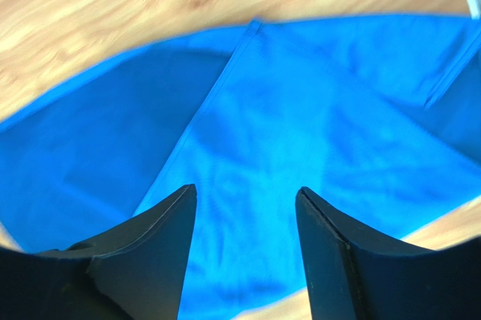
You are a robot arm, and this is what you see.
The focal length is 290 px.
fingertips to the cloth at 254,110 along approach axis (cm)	11
